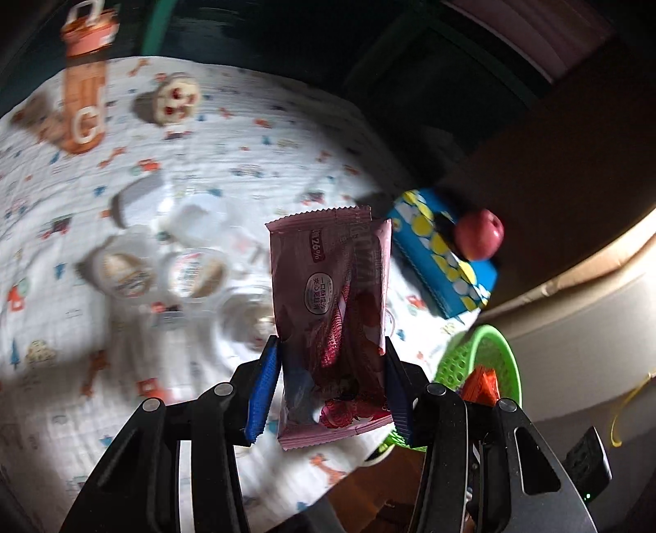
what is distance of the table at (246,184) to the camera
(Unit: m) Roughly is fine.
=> 0.33 m.
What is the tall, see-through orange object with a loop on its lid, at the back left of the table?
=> It is a drink bottle with a carrying loop.
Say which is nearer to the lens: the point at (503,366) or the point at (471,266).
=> The point at (471,266).
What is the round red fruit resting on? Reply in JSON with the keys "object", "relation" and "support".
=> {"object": "round red fruit", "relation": "on", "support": "blue box with a yellow and white pattern"}
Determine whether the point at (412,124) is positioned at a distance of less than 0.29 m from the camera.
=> Nope.
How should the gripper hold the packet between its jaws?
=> Hold it gently but firmly, so the soft packet doesn't slip out and its contents aren't crushed.
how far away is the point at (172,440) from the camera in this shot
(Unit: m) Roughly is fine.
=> 0.06 m.
